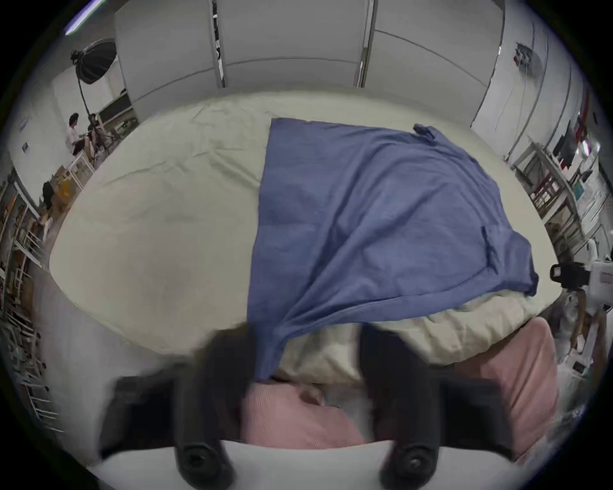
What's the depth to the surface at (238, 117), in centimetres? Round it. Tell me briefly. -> It's roughly 40 cm from the lens.
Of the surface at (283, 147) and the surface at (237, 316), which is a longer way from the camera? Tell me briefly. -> The surface at (283, 147), by depth.
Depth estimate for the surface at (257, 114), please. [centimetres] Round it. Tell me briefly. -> It's 41 cm away.
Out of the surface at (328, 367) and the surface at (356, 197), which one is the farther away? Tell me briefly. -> I'd go with the surface at (356, 197).
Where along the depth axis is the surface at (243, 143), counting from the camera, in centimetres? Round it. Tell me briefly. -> About 33 cm from the camera.
